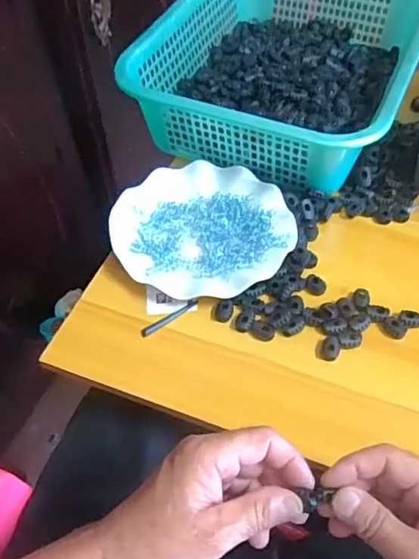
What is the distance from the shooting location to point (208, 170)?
1.978 ft

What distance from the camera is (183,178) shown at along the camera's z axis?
0.597m

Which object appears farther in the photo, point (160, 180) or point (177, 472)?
point (160, 180)

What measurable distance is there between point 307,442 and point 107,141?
1.968ft

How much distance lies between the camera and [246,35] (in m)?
0.786

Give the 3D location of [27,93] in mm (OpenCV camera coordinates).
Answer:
(-240, -244, 721)

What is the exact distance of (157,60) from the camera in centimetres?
64.5

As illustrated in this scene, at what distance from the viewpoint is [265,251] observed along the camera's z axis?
524 mm

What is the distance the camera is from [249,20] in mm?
803

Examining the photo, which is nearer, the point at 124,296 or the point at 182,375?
the point at 182,375

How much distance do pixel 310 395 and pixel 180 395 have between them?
11.6cm

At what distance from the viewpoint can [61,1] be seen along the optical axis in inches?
27.16

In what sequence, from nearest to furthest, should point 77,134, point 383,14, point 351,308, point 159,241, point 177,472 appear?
point 177,472 < point 351,308 < point 159,241 < point 383,14 < point 77,134

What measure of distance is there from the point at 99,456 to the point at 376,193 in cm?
40.6

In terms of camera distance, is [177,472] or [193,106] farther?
[193,106]

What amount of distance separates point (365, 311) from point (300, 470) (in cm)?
21.5

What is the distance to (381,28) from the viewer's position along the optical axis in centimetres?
74.9

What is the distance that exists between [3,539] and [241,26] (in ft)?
2.392

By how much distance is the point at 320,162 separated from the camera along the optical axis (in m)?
0.552

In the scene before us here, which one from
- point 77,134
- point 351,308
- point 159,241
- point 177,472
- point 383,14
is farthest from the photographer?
point 77,134

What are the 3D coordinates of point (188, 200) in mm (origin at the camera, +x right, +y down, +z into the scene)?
(-23, -86, 586)

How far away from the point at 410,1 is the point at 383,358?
511mm

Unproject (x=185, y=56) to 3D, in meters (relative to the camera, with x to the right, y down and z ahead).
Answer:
(-0.030, -0.283, 0.695)
